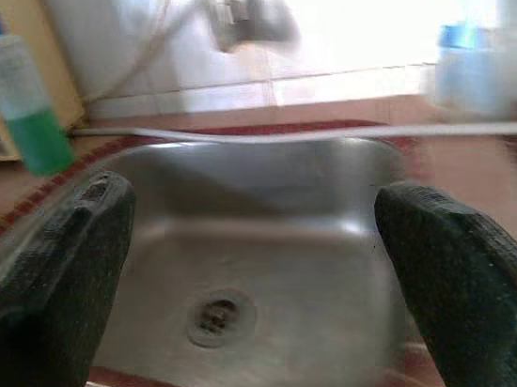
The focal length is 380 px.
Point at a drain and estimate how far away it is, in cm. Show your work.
Pixel: (221, 318)
Edges: (188, 318), (255, 318)
Span in the image = 255 − 188 = 67 px
Physical span ≈ 8.0 cm
Distance from the camera = focal length × physical span / span in the image = 380 × 8.0 / 67 = 45.4 cm
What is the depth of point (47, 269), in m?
0.060
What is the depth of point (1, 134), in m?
0.482
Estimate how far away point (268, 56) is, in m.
0.501
